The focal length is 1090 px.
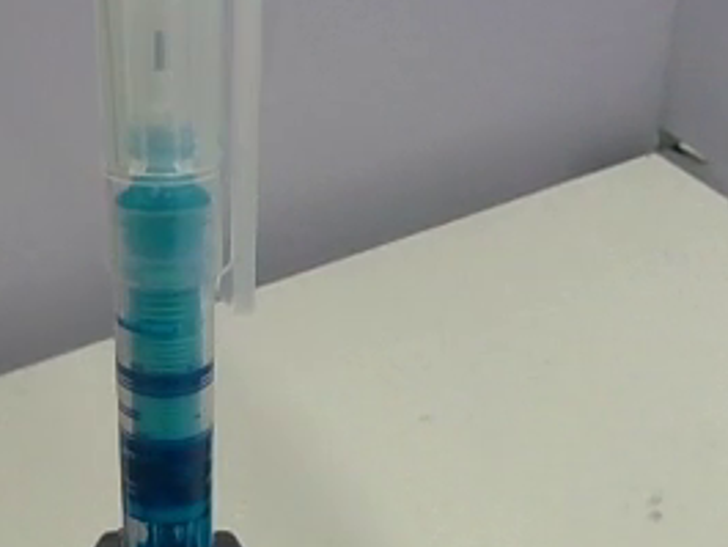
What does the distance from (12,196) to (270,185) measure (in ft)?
0.631

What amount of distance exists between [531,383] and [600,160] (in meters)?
0.323

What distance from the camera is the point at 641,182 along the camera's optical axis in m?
0.883

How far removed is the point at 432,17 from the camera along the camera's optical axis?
80.7cm

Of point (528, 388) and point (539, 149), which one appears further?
point (539, 149)

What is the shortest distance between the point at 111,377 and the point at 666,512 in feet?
1.160

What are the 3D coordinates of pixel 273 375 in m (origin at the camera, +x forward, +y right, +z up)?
(0.710, -0.060, -0.067)

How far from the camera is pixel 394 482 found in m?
0.628

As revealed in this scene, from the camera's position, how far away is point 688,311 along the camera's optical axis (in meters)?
0.750

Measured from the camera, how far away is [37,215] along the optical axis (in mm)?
726

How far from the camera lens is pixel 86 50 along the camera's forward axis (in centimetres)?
68.9

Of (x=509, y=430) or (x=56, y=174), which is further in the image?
(x=56, y=174)

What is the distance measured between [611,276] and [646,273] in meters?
0.024

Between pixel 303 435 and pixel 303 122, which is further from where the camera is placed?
pixel 303 122

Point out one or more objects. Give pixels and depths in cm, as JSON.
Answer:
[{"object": "blue pen", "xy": [168, 276], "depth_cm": 9.6}]

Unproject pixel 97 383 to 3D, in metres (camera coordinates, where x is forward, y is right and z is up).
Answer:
(0.707, -0.178, -0.073)

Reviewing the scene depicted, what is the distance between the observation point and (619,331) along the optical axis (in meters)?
0.735

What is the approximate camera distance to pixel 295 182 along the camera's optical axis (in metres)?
0.818
